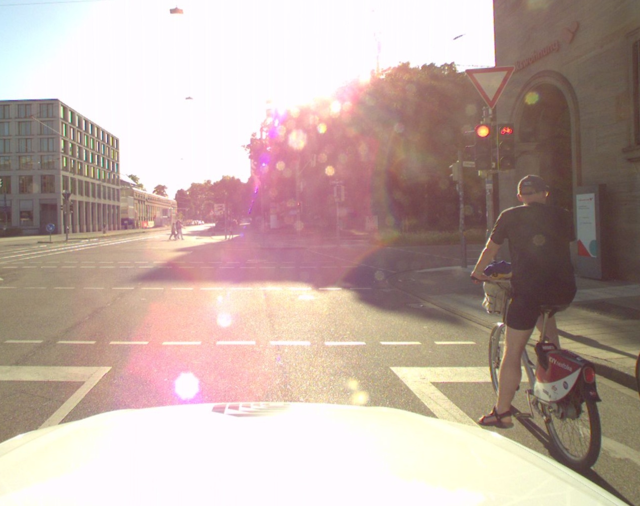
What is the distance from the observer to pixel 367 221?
4796 cm

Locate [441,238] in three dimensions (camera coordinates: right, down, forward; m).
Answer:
(5.91, -0.77, 25.99)

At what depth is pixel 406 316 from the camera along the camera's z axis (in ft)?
27.5

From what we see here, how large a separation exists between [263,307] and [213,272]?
630 centimetres

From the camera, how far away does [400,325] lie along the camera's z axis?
7.56 metres

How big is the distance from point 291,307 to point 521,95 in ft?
30.5

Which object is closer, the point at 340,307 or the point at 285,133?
the point at 340,307

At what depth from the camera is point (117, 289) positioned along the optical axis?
10681 millimetres

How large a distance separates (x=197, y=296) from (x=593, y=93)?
31.3 feet

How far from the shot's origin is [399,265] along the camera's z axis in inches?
663

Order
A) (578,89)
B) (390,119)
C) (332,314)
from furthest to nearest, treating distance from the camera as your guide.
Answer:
(390,119), (578,89), (332,314)

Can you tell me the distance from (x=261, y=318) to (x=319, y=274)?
6664 millimetres

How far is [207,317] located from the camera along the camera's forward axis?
7821 mm

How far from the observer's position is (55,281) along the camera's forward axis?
12.0 m

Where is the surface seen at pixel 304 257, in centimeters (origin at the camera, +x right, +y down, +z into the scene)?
(-80, 18, 1996)

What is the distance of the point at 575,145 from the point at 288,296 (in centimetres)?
739

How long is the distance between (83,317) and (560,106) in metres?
13.8

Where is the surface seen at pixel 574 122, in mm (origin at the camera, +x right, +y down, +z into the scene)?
(5612, -2942, 11819)

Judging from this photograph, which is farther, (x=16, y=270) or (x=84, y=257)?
(x=84, y=257)

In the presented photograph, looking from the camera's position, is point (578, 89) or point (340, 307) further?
point (578, 89)

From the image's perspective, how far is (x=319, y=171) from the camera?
44.1m

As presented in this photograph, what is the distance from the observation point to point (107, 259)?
18.9 m

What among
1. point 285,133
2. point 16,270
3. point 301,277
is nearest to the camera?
point 301,277
